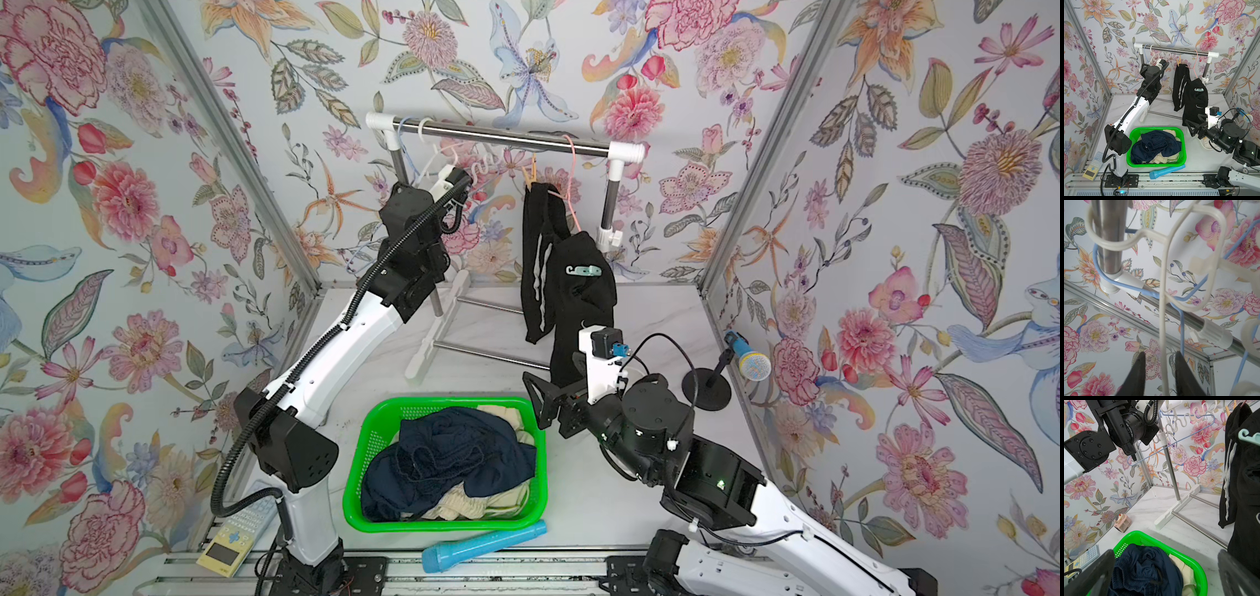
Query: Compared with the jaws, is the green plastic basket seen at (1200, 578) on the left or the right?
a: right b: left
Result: a
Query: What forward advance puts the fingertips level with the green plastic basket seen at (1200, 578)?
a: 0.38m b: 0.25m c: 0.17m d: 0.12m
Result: d
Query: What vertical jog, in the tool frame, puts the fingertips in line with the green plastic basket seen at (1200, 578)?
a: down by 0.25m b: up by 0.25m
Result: a
